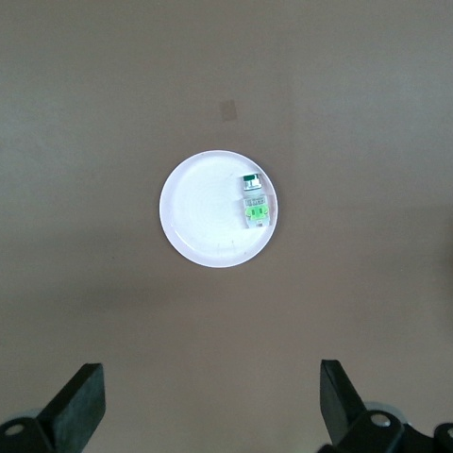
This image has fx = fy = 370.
**Say how far the tool tip is from the white plate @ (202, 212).**
Looks like 44 cm.

**How far ahead of the fingertips is the green switch, measured along the gripper's pointing direction?**
40 cm from the fingertips.

**How should I move, left or right, to get my gripper in line with the green switch?**
Right, as far as I can tell.

